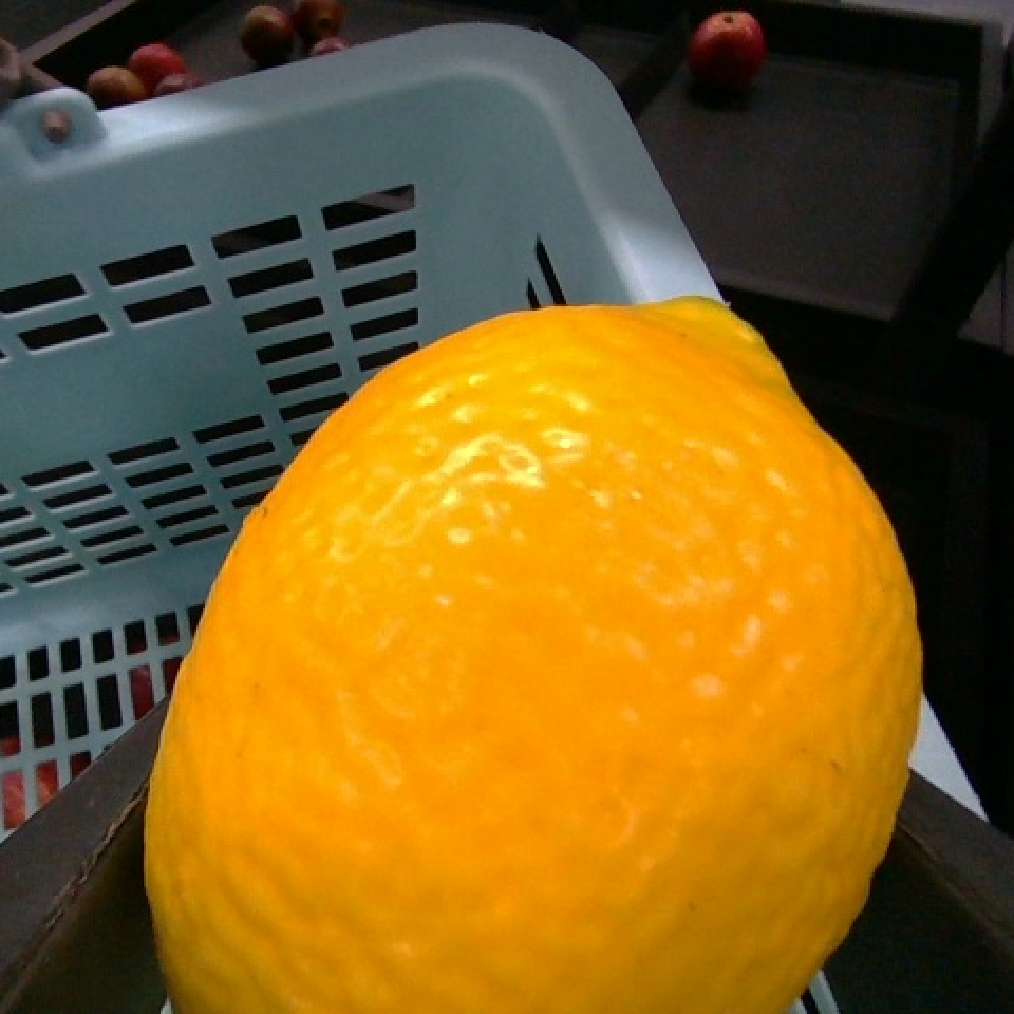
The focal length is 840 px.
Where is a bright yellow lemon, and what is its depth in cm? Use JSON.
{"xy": [541, 727], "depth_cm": 5.8}
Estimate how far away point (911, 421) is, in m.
0.671
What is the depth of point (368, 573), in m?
0.063
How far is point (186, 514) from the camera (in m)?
0.331
